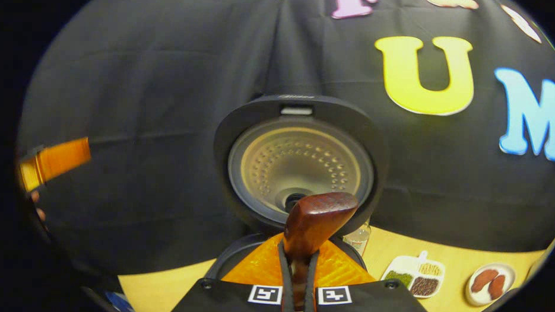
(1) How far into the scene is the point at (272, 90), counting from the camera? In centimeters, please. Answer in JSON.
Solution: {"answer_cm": 96.7}
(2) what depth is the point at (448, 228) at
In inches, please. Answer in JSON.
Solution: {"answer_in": 15.8}
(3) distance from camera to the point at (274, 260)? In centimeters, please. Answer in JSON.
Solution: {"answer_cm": 9.8}
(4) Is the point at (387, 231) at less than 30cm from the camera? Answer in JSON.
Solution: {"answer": false}
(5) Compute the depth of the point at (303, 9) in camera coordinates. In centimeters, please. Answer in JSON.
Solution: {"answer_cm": 73.7}
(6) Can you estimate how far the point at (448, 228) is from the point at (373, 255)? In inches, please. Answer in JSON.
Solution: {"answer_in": 12.2}
